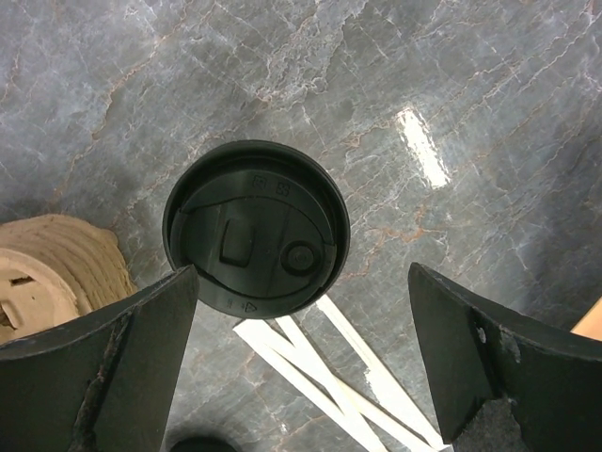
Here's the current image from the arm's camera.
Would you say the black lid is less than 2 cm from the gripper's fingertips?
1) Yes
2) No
2
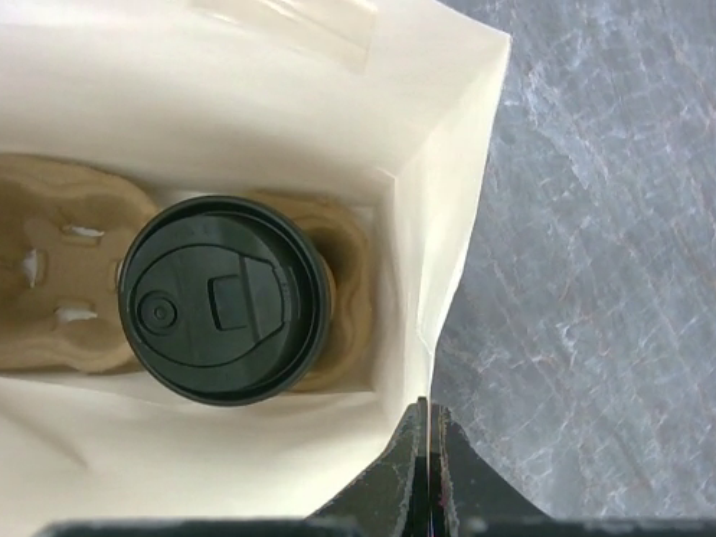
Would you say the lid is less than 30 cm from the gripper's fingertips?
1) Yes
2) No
1
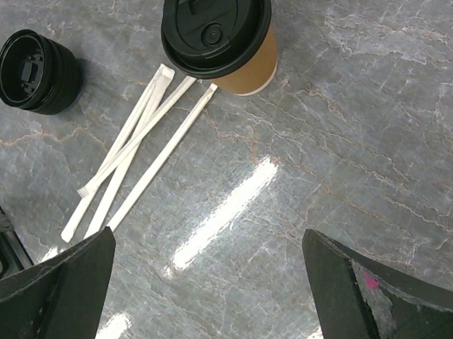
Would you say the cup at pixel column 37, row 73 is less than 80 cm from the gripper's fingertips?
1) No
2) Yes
2
